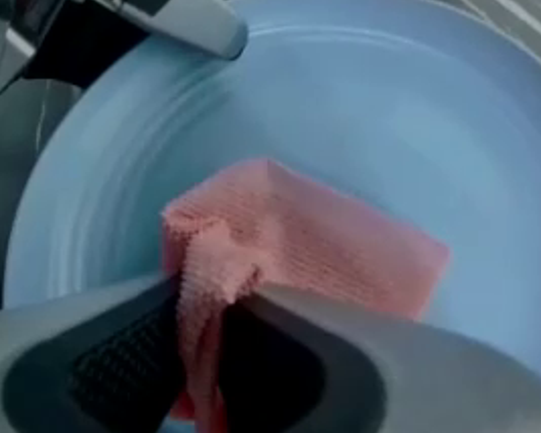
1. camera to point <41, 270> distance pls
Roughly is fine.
10 centimetres
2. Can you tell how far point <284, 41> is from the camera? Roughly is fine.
15 centimetres
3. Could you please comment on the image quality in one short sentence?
The image is rather soft and slightly blurry, with muted lighting.
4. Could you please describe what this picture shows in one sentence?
A gripper with grey and black fingers is holding a pink textured cloth over a light blue plate, with part of another grey and black device visible at the top left.
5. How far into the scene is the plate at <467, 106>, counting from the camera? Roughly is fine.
14 centimetres
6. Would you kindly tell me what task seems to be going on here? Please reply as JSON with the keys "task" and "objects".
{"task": "apparently wiping a plate with a cloth, or placing or lifting the cloth", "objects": ["pink cloth", "light blue plate"]}
